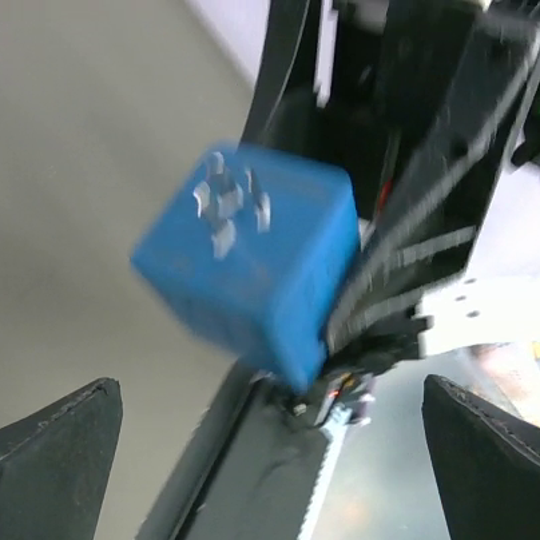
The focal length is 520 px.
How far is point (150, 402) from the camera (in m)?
0.445
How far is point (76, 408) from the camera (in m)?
0.118
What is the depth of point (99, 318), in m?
0.431
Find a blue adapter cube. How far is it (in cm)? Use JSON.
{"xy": [249, 253], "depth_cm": 16.5}
